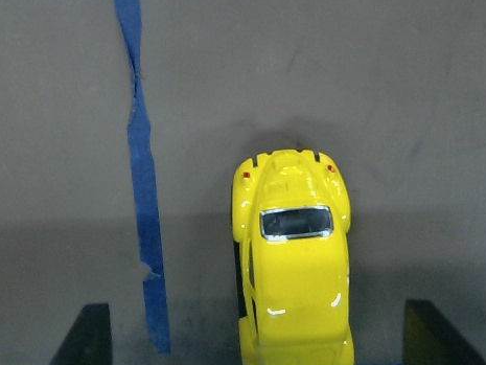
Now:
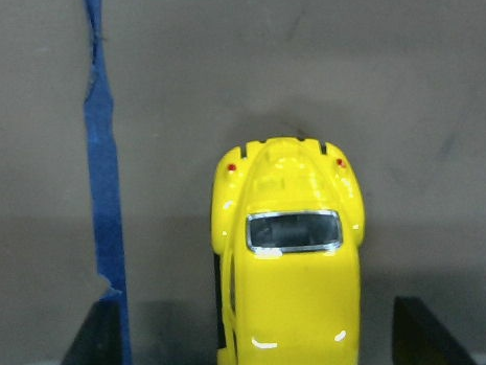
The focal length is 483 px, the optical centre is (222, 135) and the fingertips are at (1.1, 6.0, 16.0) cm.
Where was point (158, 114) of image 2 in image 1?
[186, 134]
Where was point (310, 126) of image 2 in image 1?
[307, 139]
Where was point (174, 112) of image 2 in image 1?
[198, 132]
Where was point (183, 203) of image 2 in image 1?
[208, 203]
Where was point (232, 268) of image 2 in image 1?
[250, 252]
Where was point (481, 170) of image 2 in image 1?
[442, 169]
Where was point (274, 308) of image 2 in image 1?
[283, 281]
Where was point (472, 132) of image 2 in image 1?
[434, 139]
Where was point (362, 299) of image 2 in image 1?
[350, 273]
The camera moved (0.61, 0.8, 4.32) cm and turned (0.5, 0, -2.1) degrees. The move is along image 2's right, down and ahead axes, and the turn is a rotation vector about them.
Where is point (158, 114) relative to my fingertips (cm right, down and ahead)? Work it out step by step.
Match in image 1: (186, 134)
Lens distortion: small
Without the rotation = (186, 134) rotated by (-0.5, 0, 2.1) degrees = (186, 137)
Parallax in x = 186 - 158 = 28 px
Pixels from centre = 186 - 222 = -36 px
Depth = (focal length * move right - pixels from centre * move ahead) / parallax = (483 * 0.61 - (-36) * 4.32) / 28 = (294.63 - (-155.52)) / 28 = 450.15 / 28 = 16.1 cm
Right of the camera = (x - centre x) * depth / focal length = (158 - 222) * 16.1 / 483 = -2.1 cm
Down from the camera = (y - centre y) * depth / focal length = (114 - 135) * 16.1 / 483 = -0.7 cm
Offset = (right, down, depth) - fingertips = (-2.1, -0.7, 16.1) - (1.1, 6.0, 16.0) = (-3.2, -6.7, 0.1) cm
Between the fingers? no
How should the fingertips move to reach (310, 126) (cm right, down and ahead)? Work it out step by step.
Match in image 1: (307, 139)
Lens distortion: small
Without the rotation = (307, 139) rotated by (-0.5, 0, 2.1) degrees = (307, 146)
Parallax in y = 146 - 126 = 20 px
Pixels from centre = 146 - 135 = 11 px
Depth = (focal length * move down - pixels from centre * move ahead) / parallax = (483 * 0.8 - 11 * 4.32) / 20 = (386.4 - 47.52) / 20 = 338.88 / 20 = 16.9 cm
Right of the camera = (x - centre x) * depth / focal length = (310 - 222) * 16.9 / 483 = 3.1 cm
Down from the camera = (y - centre y) * depth / focal length = (126 - 135) * 16.9 / 483 = -0.3 cm
Offset = (right, down, depth) - fingertips = (3.1, -0.3, 16.9) - (1.1, 6.0, 16.0) = (2.0, -6.3, 0.9) cm
Between the fingers? no
